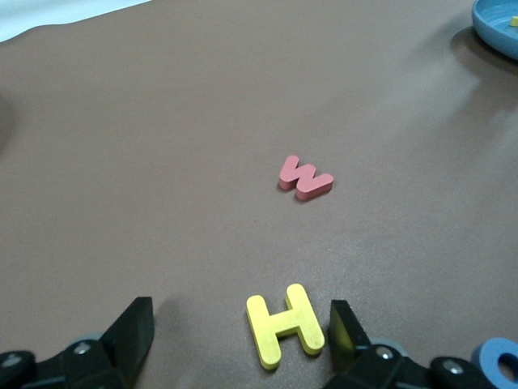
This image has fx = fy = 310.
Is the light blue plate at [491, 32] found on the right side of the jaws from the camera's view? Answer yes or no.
Yes.

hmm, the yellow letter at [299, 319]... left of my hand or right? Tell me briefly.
It's right for the yellow letter at [299, 319].

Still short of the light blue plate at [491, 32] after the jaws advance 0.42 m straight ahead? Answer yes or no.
No.

